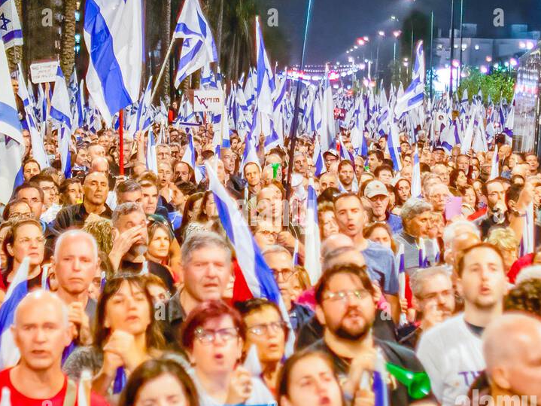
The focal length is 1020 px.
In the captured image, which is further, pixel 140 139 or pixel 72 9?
pixel 72 9

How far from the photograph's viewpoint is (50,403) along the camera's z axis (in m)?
3.79

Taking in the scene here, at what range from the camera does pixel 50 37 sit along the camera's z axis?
37341 mm

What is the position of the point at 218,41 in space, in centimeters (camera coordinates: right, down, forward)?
(-202, -627, 3993)

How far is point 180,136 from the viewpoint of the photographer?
1723 centimetres

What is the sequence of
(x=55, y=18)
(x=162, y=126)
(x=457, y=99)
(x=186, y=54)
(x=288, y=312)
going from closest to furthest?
(x=288, y=312), (x=186, y=54), (x=162, y=126), (x=457, y=99), (x=55, y=18)

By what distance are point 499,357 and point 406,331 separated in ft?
5.81

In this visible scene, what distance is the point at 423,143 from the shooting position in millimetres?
20205

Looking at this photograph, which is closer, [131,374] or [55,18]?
[131,374]

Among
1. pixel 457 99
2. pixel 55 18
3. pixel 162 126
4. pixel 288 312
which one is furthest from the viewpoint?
pixel 55 18

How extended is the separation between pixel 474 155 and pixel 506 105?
80.7 ft

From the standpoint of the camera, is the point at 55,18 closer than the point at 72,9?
No

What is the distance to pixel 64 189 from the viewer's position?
8.54m

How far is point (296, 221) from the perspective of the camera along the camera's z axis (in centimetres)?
846

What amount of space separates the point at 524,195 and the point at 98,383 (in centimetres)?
444

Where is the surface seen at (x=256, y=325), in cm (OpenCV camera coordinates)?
(-6, 52, 430)

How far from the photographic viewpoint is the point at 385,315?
5106 millimetres

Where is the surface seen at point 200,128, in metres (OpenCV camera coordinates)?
(-1.37, -1.45, 19.92)

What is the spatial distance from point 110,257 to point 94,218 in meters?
0.88

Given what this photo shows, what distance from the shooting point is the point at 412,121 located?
71.9 ft

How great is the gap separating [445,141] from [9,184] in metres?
12.4

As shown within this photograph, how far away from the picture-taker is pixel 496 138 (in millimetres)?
16662

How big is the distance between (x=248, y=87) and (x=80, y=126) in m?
5.47
